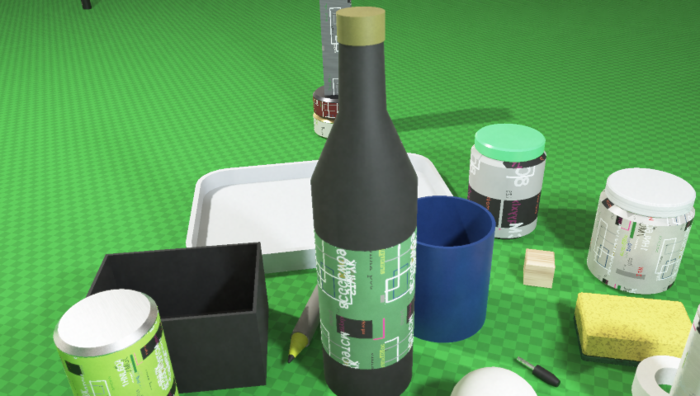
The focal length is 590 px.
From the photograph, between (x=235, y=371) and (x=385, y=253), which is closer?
(x=385, y=253)

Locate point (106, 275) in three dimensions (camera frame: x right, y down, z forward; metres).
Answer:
(-0.217, 0.069, 0.524)

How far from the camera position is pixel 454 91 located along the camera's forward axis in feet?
3.69

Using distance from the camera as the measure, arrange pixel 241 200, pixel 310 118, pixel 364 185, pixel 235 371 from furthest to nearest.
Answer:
pixel 310 118, pixel 241 200, pixel 235 371, pixel 364 185

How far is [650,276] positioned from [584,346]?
0.12 m

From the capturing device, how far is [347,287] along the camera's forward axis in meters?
0.42

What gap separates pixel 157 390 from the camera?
0.40 m

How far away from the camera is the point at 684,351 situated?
1.252ft

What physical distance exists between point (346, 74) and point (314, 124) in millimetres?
586

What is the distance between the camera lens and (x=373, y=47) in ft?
1.17

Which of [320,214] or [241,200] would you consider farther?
[241,200]

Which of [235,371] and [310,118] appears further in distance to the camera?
[310,118]

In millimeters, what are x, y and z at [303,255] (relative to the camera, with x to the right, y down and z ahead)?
(-50, 61, 627)

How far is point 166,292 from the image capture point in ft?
1.83

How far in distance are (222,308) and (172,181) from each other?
0.31 m

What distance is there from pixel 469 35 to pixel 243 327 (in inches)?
47.55

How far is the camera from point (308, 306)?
0.55 m

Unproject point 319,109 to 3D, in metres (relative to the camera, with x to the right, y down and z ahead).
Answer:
(-0.047, -0.139, 0.917)

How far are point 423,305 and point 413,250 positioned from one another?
0.11 m

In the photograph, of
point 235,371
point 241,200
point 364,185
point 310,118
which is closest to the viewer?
point 364,185

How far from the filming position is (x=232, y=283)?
55.9 cm

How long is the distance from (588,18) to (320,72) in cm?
83.1

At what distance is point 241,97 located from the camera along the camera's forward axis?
112.8 cm
